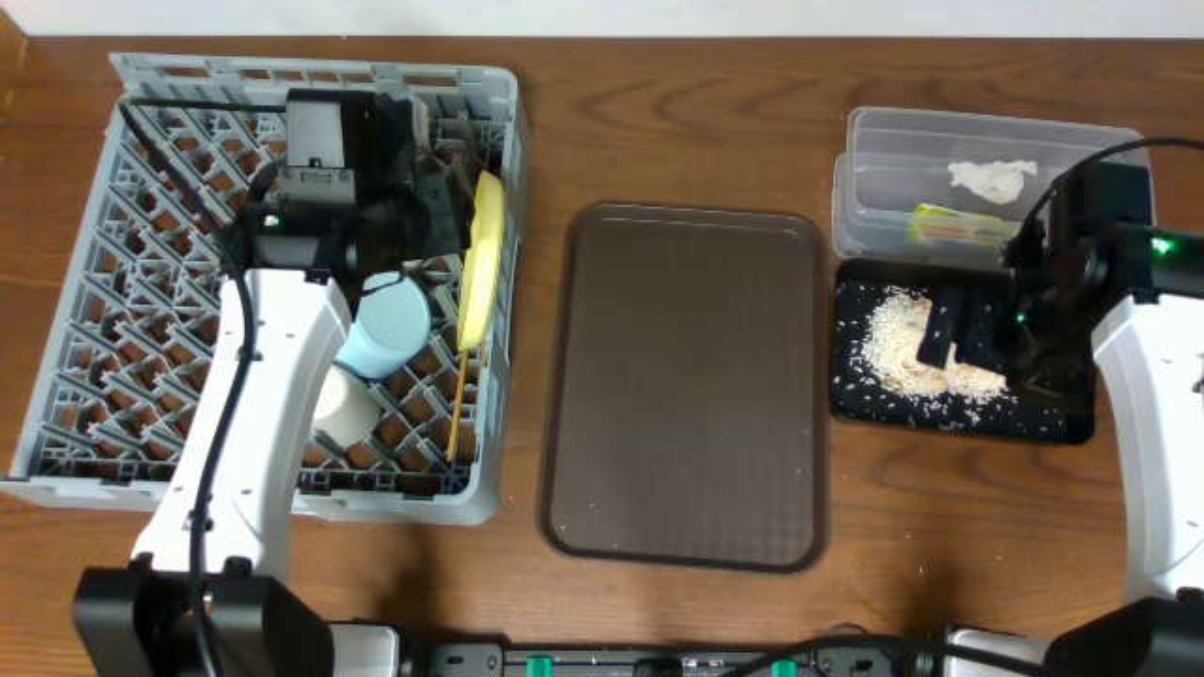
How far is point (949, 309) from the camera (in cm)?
70.3
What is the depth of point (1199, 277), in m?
0.494
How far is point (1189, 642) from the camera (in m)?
0.390
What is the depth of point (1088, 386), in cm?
69.3
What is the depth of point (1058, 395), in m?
0.672
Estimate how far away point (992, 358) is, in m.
0.673
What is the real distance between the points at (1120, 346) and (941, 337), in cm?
20.3
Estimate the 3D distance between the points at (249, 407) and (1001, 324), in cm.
54.0
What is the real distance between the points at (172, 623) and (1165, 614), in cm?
49.8
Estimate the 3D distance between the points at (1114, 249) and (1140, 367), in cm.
7.6
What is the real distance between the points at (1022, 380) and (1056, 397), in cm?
3.2
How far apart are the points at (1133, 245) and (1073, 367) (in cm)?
19.5
